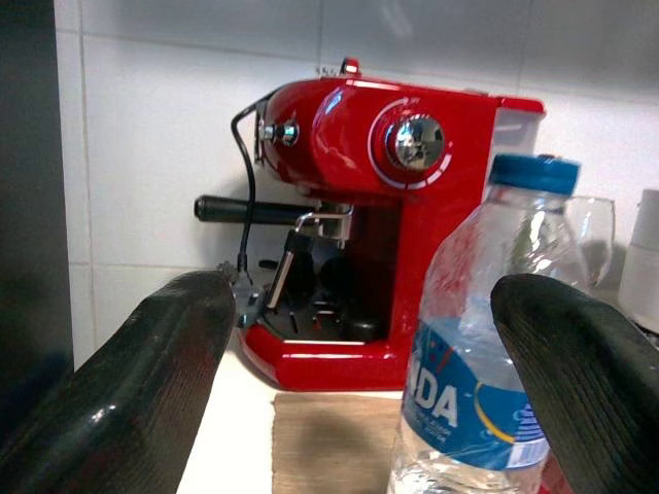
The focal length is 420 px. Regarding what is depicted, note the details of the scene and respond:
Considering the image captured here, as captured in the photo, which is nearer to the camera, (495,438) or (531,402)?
(531,402)

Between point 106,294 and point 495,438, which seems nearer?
point 495,438

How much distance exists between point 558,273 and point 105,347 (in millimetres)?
142

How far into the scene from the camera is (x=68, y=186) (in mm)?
506

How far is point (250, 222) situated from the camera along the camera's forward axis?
0.422 metres

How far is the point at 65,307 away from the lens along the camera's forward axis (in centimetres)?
50.1

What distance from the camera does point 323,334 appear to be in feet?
1.344

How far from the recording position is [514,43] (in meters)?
0.573

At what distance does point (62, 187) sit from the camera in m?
0.487

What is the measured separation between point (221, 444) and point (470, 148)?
302mm

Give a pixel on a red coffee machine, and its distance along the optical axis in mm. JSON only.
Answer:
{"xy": [381, 221], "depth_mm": 412}

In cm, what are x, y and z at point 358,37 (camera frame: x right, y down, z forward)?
(2.6, -27.8, 53.3)

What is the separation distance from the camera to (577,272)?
0.495 feet

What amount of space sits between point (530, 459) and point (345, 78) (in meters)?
0.286

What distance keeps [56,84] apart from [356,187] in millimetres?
377

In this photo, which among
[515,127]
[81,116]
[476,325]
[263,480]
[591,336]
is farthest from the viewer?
[81,116]

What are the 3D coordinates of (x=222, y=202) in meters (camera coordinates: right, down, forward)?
(-0.114, -0.051, 0.414)

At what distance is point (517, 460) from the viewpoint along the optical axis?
15.5cm
